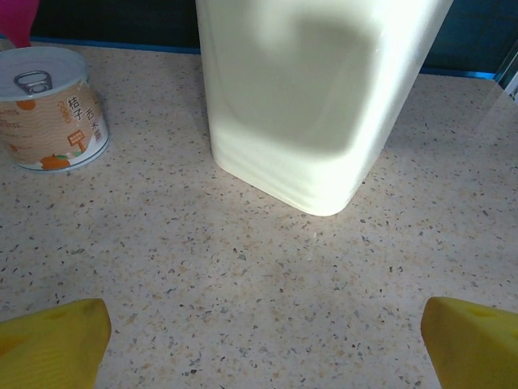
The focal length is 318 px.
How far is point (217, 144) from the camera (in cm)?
23.4
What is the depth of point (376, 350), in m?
0.167
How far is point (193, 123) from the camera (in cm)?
29.0
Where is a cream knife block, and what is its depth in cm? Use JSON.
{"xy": [316, 98], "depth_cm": 16.3}
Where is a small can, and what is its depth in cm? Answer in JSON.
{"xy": [50, 110], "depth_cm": 20.3}
